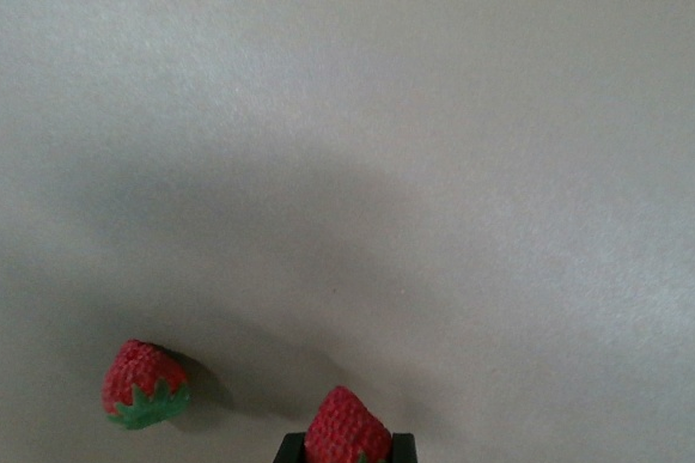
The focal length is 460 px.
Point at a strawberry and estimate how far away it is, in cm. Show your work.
Pixel: (144, 385)
Edge pixels: (109, 369), (182, 410)
Apparent size = √((182 − 109)² + (410 − 369)²) = 84 px
Actual size ≈ 3.1 cm
Distance = focal length × actual size / apparent size = 460 × 3.1 / 84 = 17.0 cm
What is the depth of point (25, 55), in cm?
18.5
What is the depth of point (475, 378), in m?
0.19
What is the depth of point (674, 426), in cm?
18.6
